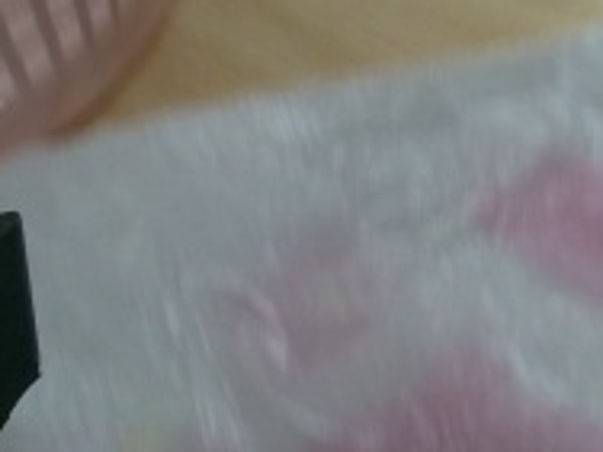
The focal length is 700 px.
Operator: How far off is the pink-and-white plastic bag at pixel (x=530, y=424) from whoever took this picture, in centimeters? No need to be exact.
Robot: Maybe 16cm.
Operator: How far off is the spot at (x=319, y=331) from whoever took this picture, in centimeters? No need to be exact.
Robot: Maybe 17cm.
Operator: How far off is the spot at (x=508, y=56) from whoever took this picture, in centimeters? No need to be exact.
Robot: Maybe 21cm.
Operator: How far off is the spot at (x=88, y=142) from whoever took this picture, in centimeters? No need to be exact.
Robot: Maybe 19cm.
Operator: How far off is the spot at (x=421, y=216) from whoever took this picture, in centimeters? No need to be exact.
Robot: Maybe 19cm.
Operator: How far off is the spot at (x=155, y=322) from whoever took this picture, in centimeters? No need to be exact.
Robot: Maybe 17cm.
